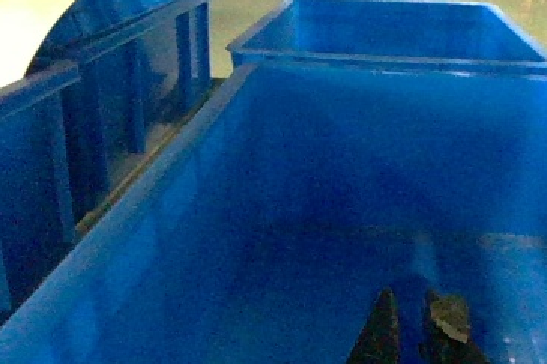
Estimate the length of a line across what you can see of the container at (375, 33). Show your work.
Real size ~ 31.9 cm
Edges: (249, 30), (534, 39)
Apparent size = sqrt((534 - 249)**2 + (39 - 30)**2) = 285 px
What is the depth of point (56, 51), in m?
0.528
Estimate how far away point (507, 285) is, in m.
0.514
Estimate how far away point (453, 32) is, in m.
0.960
